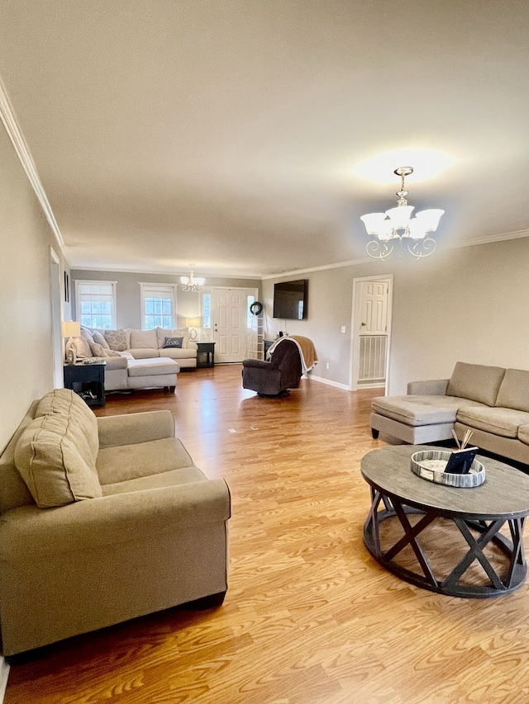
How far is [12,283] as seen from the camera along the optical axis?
2.03 metres

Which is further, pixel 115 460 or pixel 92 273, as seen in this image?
pixel 92 273

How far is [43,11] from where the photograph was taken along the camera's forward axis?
1.26 metres

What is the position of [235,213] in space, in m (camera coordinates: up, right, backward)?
(1.36, -0.28, -3.81)

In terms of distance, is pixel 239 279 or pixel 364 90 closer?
pixel 364 90

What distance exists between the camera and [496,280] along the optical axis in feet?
14.9

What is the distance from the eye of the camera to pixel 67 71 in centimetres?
158

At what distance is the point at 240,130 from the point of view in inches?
80.8

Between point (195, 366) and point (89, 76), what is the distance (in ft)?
25.2

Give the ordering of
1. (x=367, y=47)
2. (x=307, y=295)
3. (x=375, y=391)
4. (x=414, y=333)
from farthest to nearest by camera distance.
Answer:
(x=307, y=295) → (x=375, y=391) → (x=414, y=333) → (x=367, y=47)

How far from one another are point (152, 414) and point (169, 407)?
289 centimetres

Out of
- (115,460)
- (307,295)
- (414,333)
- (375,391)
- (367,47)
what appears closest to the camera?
(367,47)

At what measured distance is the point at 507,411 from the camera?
3885 mm

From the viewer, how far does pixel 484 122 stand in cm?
191

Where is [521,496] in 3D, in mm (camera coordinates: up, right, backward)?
(-762, 1352, -2047)

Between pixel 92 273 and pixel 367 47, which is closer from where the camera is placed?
pixel 367 47

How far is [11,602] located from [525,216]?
4.66 meters

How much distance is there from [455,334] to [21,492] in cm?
494

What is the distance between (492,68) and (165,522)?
2233 mm

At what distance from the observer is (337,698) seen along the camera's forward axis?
4.69ft

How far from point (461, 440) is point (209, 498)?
319 cm

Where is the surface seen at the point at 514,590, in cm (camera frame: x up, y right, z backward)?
(-122, 128, -199)

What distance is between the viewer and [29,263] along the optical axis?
2.61m
